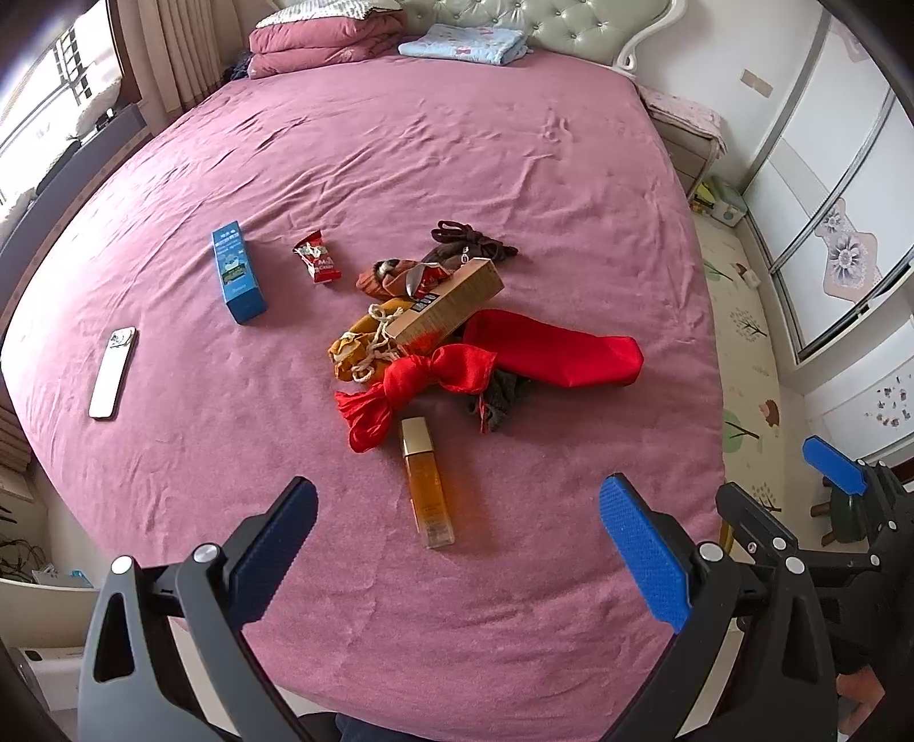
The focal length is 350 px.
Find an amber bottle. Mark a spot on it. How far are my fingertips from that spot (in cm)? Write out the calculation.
Where the fingertips would meet: at (457, 473), depth: about 13.1 cm
Amber bottle: at (427, 490), depth: about 29.6 cm
Ahead = object depth - fingertip depth = 29.6 - 13.1 = 16.5 cm
Right of the fingertips: about -2.7 cm
Down from the fingertips: about 6.0 cm
Straight-line distance = sqrt(ahead^2 + right^2 + down^2) = sqrt(16.5^2 + (-2.7)^2 + 6.0^2) = 17.8 cm
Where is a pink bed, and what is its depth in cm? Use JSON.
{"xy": [514, 170], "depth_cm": 53.8}
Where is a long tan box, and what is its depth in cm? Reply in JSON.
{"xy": [446, 311], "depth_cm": 32.9}
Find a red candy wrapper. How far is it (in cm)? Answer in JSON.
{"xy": [317, 263], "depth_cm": 39.9}
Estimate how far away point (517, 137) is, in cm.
60.3
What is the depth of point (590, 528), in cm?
30.7
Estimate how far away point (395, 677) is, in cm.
23.1
